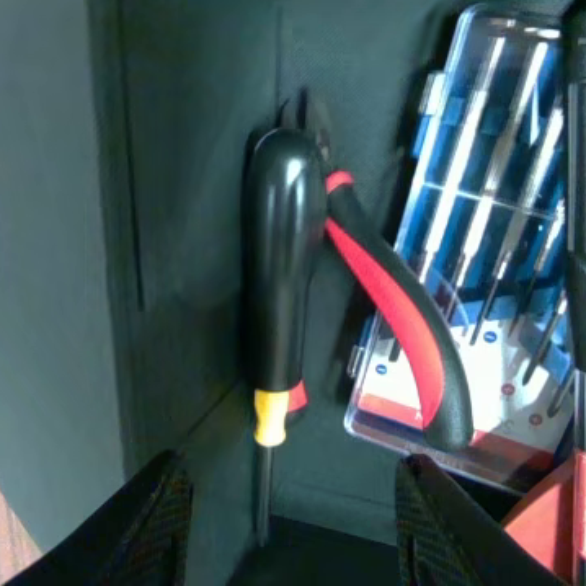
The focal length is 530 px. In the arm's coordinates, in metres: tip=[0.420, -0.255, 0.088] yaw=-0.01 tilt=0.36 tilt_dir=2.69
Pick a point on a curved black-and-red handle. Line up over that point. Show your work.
Curved black-and-red handle: pixel (395, 291)
Where the gripper would land: (380, 318)
Offset right in the image ≈ 0.009 m
Offset up in the image ≈ 0.020 m
Image right, in the arm's axes = (cos(yaw), sin(yaw)) = (cos(-0.01), sin(-0.01)) = (1.000, -0.010)
Image up, in the arm's axes = (-sin(yaw), cos(yaw)) = (0.010, 1.000)
Move = offset right × image right + offset up × image up = 0.009 × (1.000, -0.010) + 0.020 × (0.010, 1.000) = (0.009, 0.020) m
Goal = tip + move = (0.420, -0.255) + (0.009, 0.020) = (0.429, -0.235) m
Distance to move = √(0.009² + 0.020²) = 0.022 m
Already lined up (within 0.02 m)? 0.022 ≥ 0.02, so no
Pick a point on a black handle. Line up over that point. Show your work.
Black handle: pixel (283, 204)
Where the gripper would land: (380, 318)
Offset right in the image ≈ -0.022 m
Offset up in the image ≈ 0.040 m
Image right, in the arm's axes = (cos(yaw), sin(yaw)) = (cos(-0.01), sin(-0.01)) = (1.000, -0.010)
Image up, in the arm's axes = (-sin(yaw), cos(yaw)) = (0.010, 1.000)
Move = offset right × image right + offset up × image up = -0.022 × (1.000, -0.010) + 0.040 × (0.010, 1.000) = (-0.022, 0.040) m
Goal = tip + move = (0.420, -0.255) + (-0.022, 0.040) = (0.398, -0.215) m
Distance to move = √((-0.022)² + 0.040²) = 0.046 m
Already lined up (within 0.02 m)? 0.046 ≥ 0.02, so no
